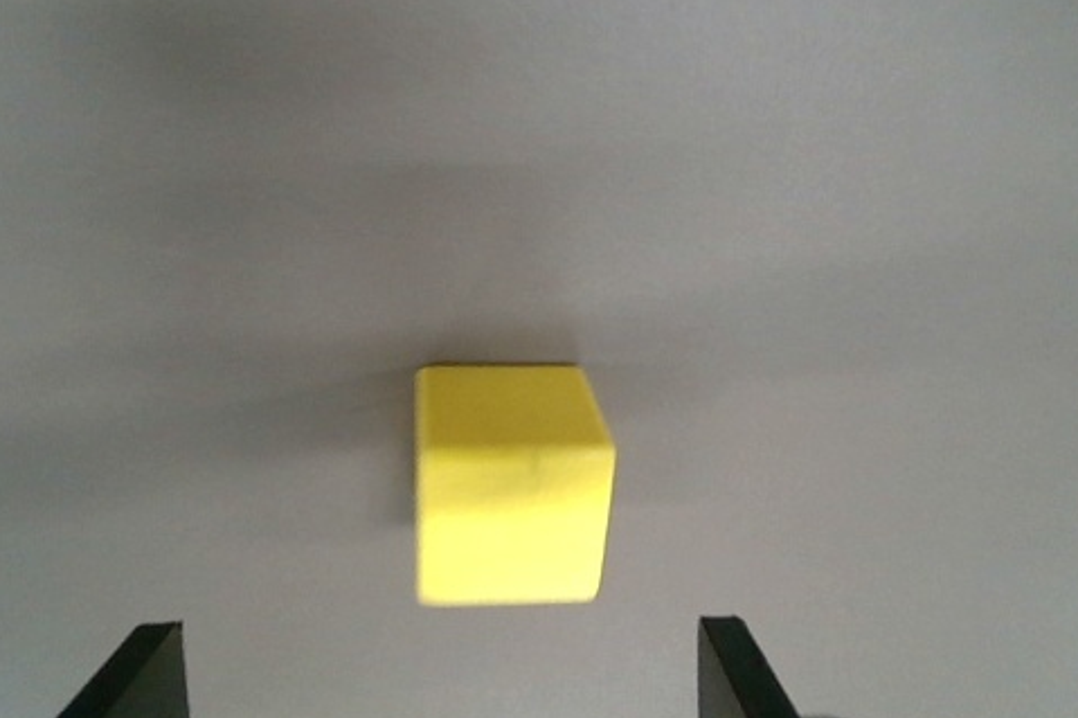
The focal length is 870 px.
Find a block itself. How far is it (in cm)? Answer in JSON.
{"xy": [514, 482], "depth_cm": 21.5}
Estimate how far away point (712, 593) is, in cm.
29.8
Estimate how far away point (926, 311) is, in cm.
26.1
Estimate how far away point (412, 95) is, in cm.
22.2
